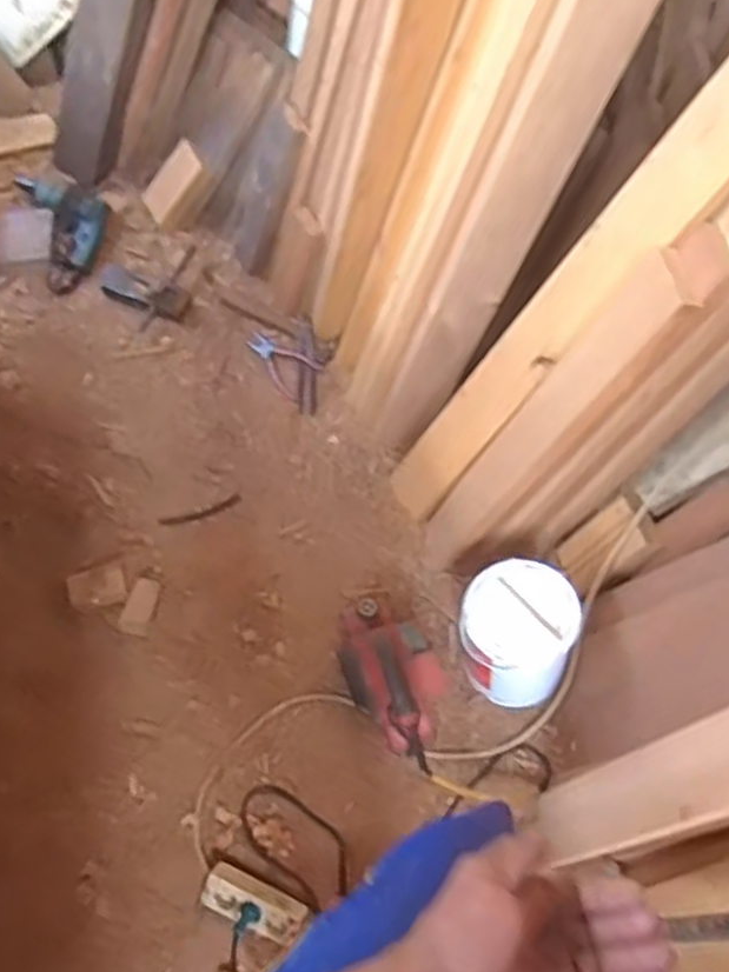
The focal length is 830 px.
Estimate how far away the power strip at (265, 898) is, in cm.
125.1
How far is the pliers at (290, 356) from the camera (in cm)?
169.8
